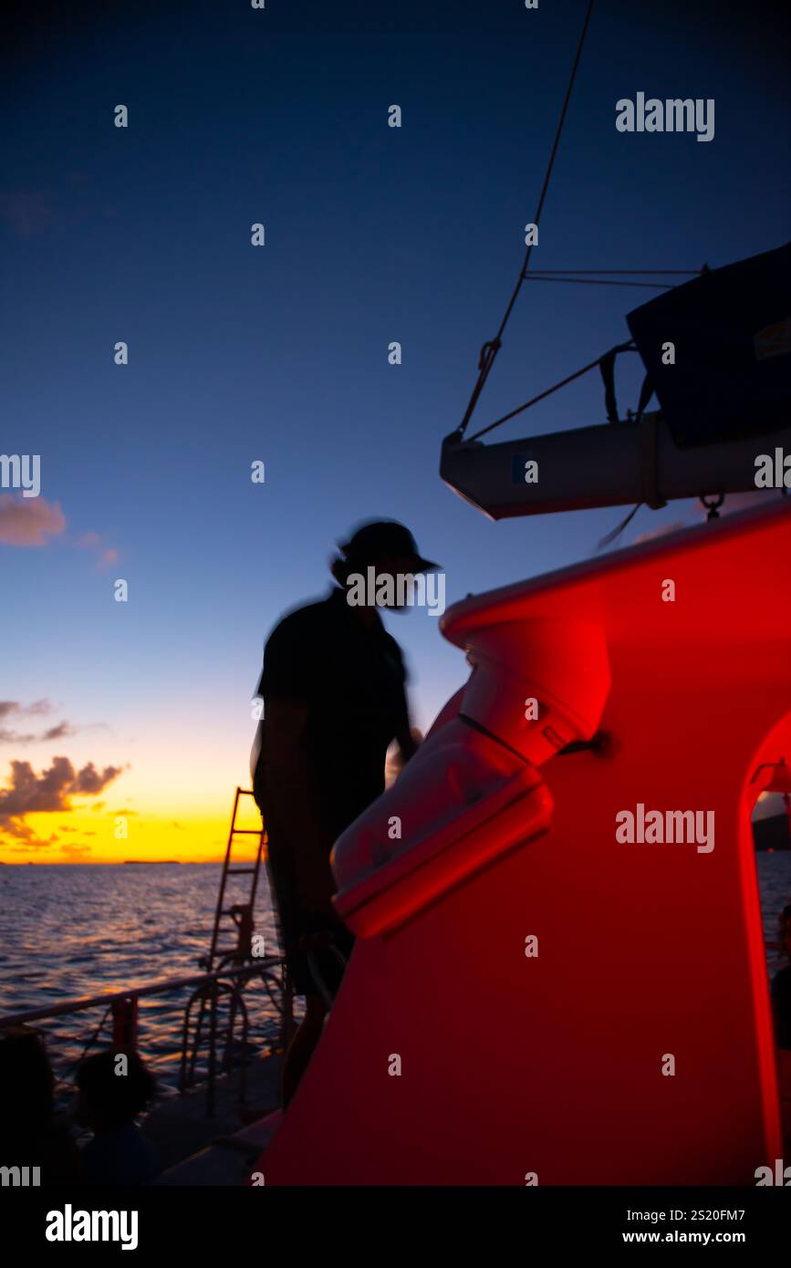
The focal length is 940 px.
What's the real length of the silhouetted person at pixel (x=327, y=754), longest dimension? (in feet) 5.4
What's the silhouetted person at pixel (x=327, y=754)'s width? (in feet) 1.4
Guess how far the silhouetted person at pixel (x=327, y=754) is from the lens. (in feet) 8.8
Depth of the dark t-shirt from the viewer? (in feet) 8.9
